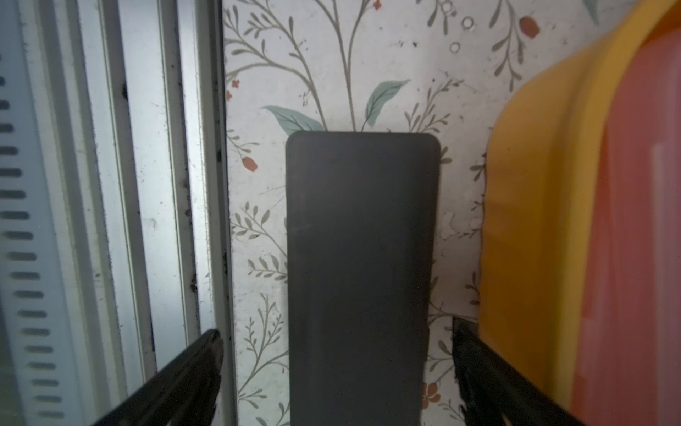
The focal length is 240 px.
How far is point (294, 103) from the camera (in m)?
0.127
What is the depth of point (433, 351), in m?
0.146
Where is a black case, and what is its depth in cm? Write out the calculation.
Location: (360, 179)
Edge pixels: (288, 279), (429, 279)
Apparent size = 429 - 288 = 141 px
Actual size ≈ 6.9 cm
Distance = focal length × actual size / apparent size = 240 × 6.9 / 141 = 11.7 cm
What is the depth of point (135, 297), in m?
0.145
